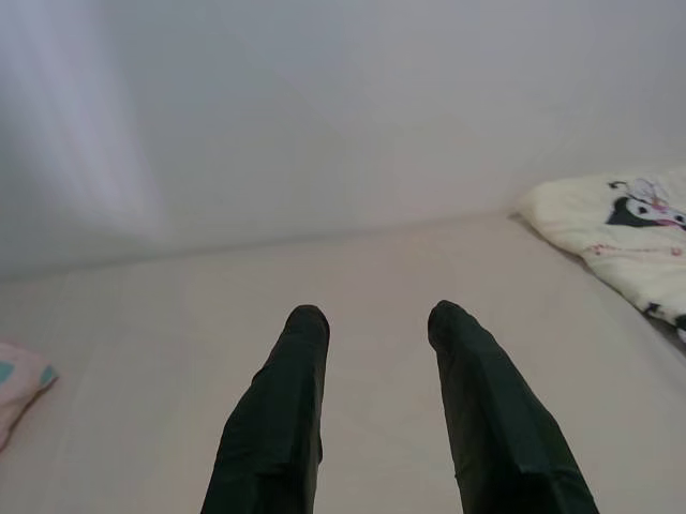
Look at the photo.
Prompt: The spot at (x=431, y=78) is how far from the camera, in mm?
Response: I'd estimate 843 mm.

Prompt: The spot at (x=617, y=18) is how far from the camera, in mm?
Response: I'd estimate 841 mm.

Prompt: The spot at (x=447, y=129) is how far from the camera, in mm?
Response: I'd estimate 893 mm.

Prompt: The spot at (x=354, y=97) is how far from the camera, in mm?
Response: I'd estimate 838 mm.

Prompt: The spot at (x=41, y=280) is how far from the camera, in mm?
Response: I'd estimate 893 mm.

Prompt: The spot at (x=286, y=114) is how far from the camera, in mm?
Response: I'd estimate 834 mm.

